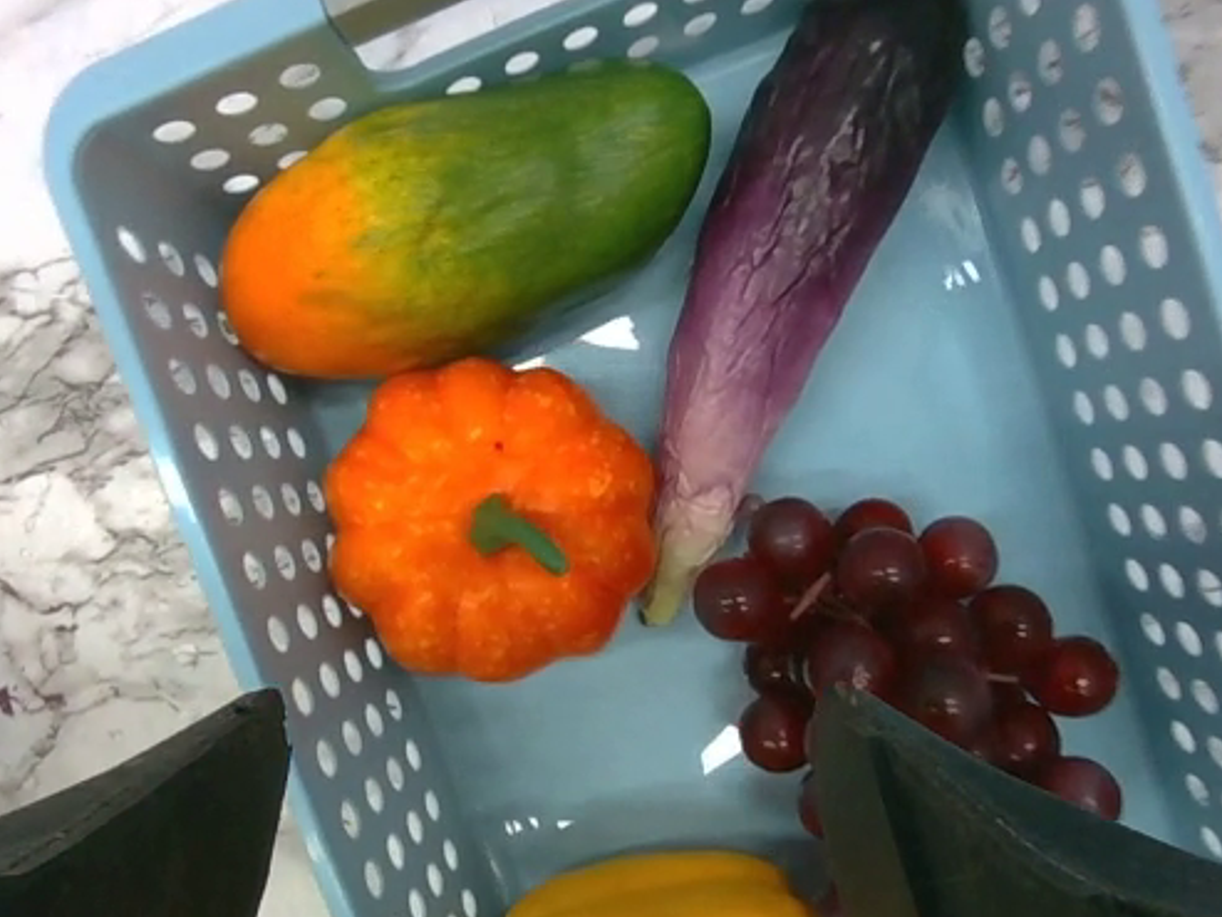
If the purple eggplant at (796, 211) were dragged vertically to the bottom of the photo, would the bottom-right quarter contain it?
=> yes
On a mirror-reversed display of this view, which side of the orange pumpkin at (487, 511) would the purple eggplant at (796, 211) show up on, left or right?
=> left
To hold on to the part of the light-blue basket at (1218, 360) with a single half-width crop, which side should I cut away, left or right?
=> left
